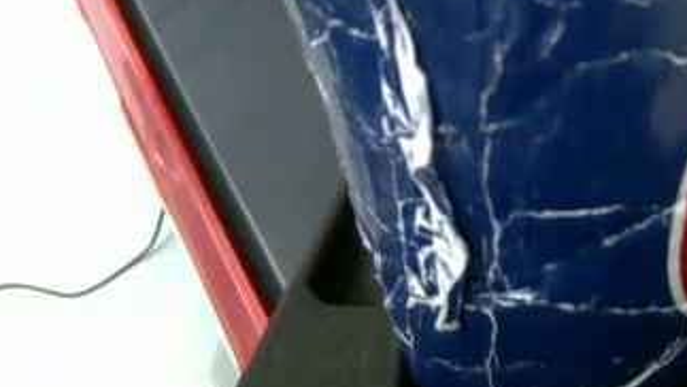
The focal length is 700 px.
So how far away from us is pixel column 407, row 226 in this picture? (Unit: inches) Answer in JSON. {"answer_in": 2.5}
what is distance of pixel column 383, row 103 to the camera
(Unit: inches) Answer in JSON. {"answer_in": 2.2}
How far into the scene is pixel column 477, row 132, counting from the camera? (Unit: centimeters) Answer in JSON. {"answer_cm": 5.4}
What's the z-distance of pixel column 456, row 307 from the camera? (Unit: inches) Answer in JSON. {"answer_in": 2.7}
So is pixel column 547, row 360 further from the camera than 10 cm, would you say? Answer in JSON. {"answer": false}
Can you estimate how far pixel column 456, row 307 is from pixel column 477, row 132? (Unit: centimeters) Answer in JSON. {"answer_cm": 2.1}
